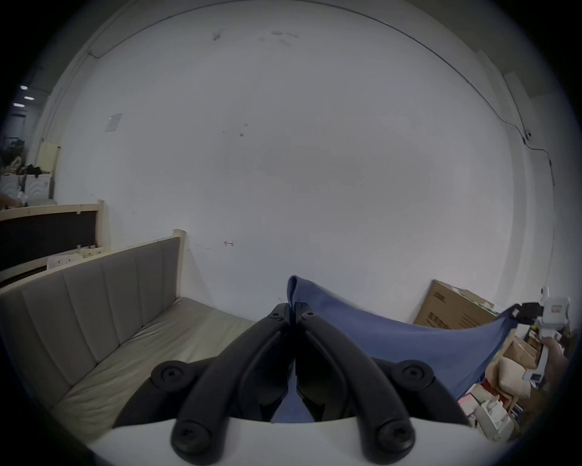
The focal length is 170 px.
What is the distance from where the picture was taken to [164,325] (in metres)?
0.568

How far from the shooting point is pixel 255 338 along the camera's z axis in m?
0.068

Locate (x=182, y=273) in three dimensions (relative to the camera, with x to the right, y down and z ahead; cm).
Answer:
(-62.2, 22.5, 84.0)

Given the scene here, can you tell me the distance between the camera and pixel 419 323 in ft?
2.738

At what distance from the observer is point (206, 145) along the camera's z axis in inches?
29.67

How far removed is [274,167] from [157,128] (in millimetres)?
815

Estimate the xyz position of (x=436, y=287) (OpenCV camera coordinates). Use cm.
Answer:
(92.7, 34.5, 81.1)

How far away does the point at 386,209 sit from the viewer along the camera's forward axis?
0.803 metres

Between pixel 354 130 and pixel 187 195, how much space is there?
0.937 m

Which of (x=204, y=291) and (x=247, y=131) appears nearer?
(x=247, y=131)

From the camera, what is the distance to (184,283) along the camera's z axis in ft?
2.788

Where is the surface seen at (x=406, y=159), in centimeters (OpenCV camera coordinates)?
(63.9, -41.6, 76.5)

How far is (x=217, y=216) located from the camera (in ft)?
2.646

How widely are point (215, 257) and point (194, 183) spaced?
401 millimetres

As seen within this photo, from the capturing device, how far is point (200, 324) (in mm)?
688

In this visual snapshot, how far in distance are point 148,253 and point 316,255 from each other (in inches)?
29.95

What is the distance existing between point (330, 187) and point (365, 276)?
49.3 centimetres

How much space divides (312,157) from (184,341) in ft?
3.338

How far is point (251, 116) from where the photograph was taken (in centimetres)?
74.2
